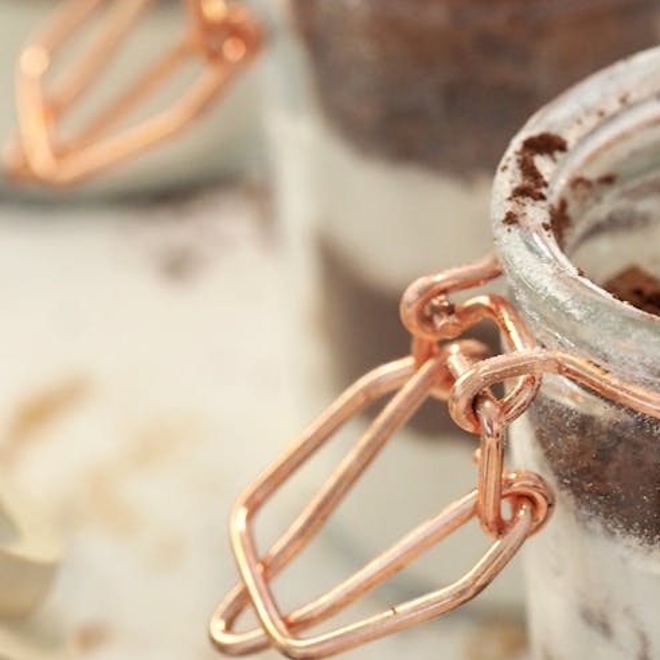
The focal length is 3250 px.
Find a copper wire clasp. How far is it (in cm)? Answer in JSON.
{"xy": [484, 503], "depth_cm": 34.4}
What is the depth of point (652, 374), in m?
0.334
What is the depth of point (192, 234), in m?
0.535
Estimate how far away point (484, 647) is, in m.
0.451
